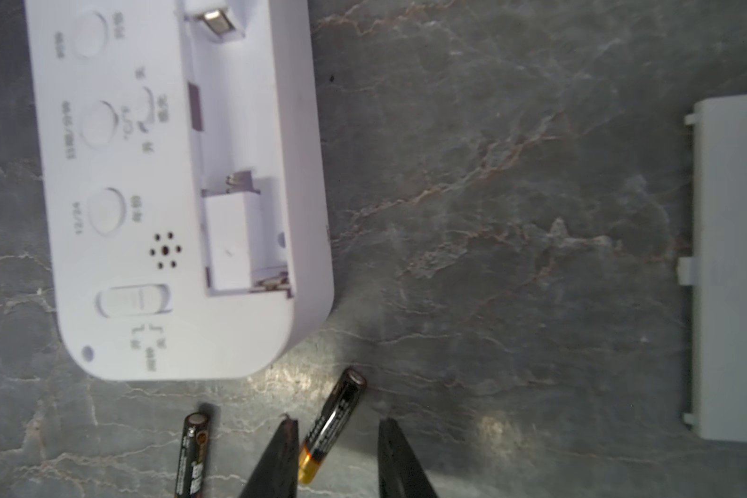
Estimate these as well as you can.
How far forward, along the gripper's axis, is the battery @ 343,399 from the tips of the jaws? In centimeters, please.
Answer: About 2.1 cm
